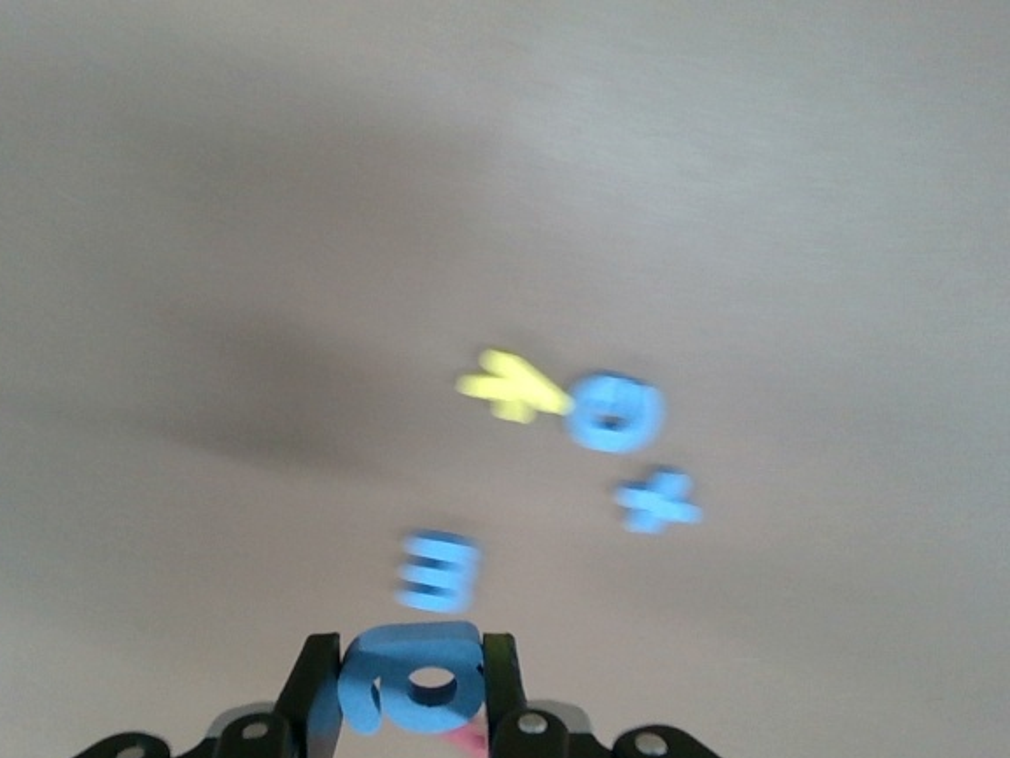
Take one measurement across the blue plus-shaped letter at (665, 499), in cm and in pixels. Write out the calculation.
Actual span ≈ 2.7 cm
Edges: (626, 512), (688, 492)
Apparent span = √((688 - 626)² + (512 - 492)²) = 65 px
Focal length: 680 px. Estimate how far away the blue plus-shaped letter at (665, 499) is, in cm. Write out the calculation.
Depth = focal length × actual span / apparent span = 680 × 2.7 / 65 = 28.2 cm
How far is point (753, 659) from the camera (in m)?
0.312
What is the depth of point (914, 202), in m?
0.235
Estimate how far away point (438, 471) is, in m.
0.282
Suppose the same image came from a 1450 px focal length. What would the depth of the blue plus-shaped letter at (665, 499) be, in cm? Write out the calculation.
Depth = focal length × actual span / apparent span = 1450 × 2.7 / 65 = 60.2 cm
